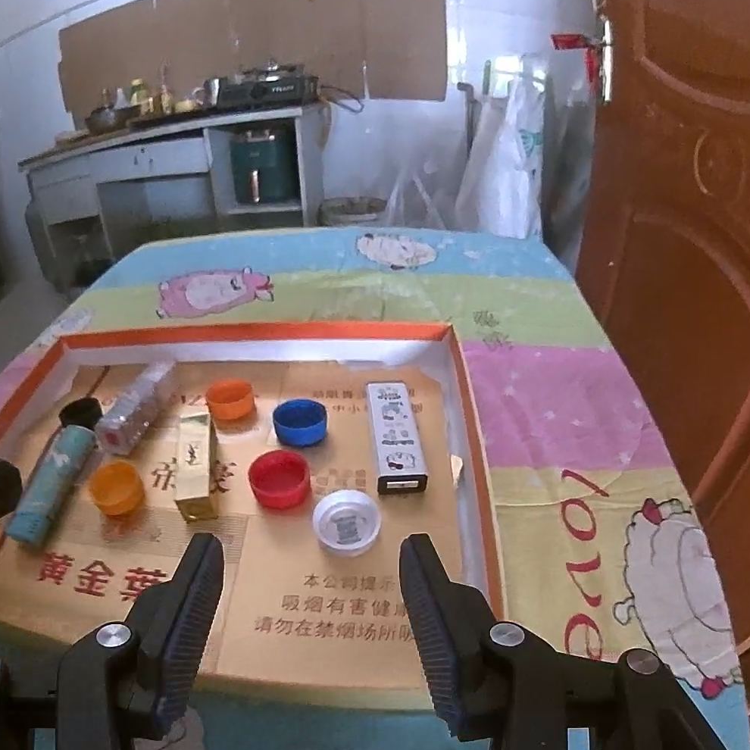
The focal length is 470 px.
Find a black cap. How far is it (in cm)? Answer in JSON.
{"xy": [79, 413], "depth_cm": 28.1}
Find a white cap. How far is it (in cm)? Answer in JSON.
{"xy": [347, 523], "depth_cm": 21.0}
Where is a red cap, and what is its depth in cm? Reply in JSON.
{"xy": [279, 481], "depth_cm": 23.8}
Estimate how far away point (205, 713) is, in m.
0.158
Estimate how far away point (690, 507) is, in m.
0.206
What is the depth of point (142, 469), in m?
0.254
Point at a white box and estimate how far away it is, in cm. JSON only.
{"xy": [398, 435], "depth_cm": 24.4}
